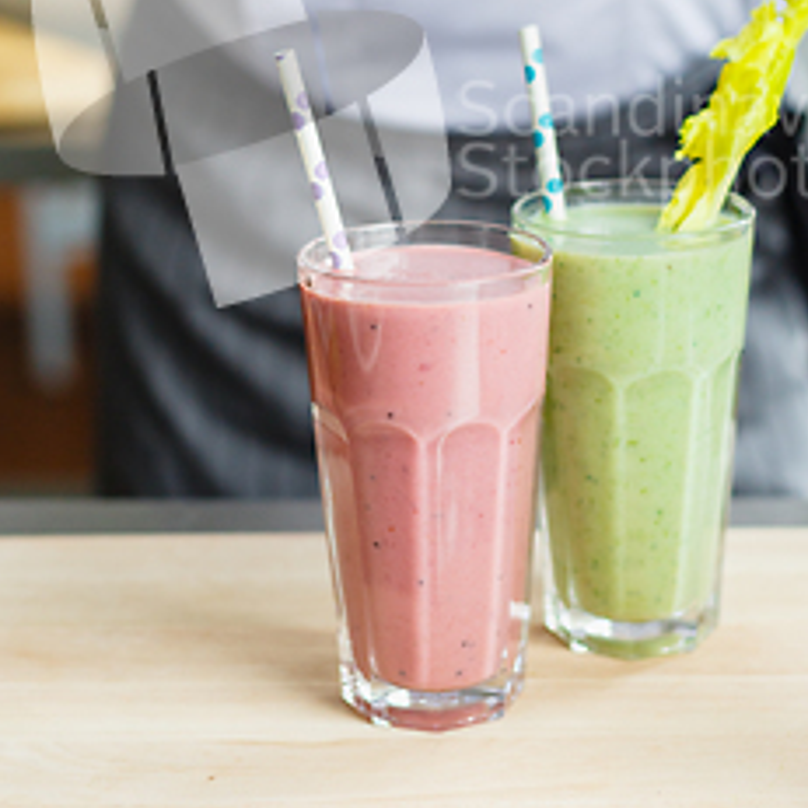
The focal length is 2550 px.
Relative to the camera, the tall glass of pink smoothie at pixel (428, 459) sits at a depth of eight hundred twenty-two millimetres.
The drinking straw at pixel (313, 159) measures six millimetres across.
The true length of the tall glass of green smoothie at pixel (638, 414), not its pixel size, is one hundred sixty-two millimetres.
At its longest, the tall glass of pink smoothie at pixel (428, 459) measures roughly one hundred sixty-four millimetres.
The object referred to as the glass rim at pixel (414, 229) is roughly eighty-six millimetres long.
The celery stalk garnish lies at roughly eight hundred twenty-eight millimetres from the camera.
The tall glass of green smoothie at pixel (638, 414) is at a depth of eight hundred sixty-eight millimetres.
